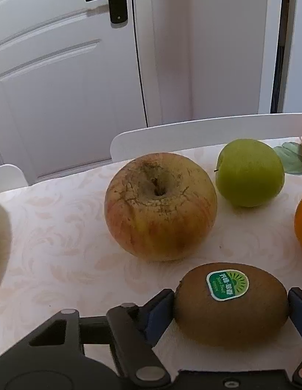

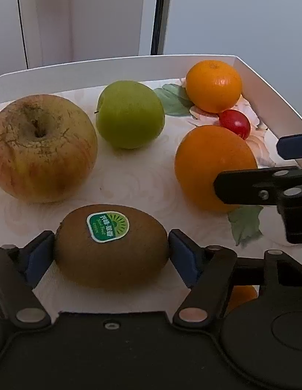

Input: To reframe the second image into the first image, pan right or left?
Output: Left.
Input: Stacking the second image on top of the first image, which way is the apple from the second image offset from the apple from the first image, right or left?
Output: Left.
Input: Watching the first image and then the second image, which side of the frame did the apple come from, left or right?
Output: Right.
